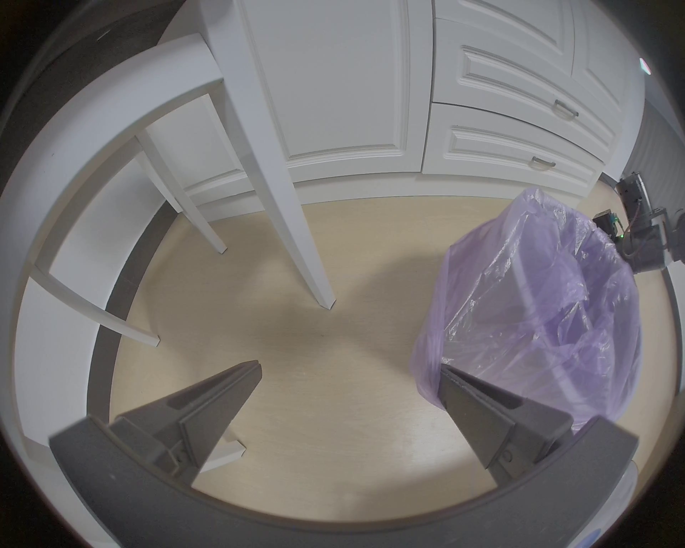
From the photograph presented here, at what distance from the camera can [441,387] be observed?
0.254 ft

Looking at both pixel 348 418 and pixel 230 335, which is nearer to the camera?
pixel 348 418

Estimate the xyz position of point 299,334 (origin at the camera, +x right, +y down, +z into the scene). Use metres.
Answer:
(-0.082, 0.114, 0.341)

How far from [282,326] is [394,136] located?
48.2 centimetres

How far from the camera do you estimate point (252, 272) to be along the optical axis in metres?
0.436

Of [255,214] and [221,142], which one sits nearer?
[221,142]

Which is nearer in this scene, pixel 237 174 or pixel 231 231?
pixel 237 174

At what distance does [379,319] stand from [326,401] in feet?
0.567

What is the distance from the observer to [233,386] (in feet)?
0.216

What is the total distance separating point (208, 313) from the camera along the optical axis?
1.277ft

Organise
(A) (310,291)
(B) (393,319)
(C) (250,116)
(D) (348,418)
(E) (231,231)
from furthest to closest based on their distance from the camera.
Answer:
(E) (231,231)
(A) (310,291)
(B) (393,319)
(D) (348,418)
(C) (250,116)

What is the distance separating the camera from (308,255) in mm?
220

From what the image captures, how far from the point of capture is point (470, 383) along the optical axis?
64 mm

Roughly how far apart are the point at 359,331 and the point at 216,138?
1.806ft

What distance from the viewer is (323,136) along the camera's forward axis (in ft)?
1.172

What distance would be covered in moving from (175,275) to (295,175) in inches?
19.58

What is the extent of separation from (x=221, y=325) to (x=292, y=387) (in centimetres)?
22.2

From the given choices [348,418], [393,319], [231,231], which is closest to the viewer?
[348,418]

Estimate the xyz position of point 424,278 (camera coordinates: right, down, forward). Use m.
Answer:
(0.171, 0.009, 0.368)

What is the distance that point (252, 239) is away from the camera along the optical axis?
1.627ft

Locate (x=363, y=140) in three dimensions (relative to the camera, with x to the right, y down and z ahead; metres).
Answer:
(0.047, -0.307, 0.365)

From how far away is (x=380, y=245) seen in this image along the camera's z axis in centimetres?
42.7

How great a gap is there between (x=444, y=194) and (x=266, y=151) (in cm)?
54.8
